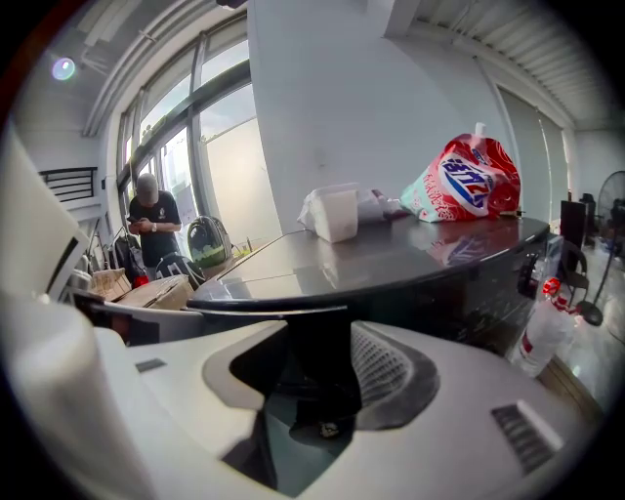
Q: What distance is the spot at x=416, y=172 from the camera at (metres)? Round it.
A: 0.83 metres
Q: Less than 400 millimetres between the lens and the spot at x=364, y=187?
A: no
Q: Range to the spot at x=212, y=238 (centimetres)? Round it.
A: 102 centimetres
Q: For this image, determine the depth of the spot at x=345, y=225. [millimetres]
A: 247 millimetres
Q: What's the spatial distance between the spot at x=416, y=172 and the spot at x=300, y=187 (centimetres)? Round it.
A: 80 centimetres
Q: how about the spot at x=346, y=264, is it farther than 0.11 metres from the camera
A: yes
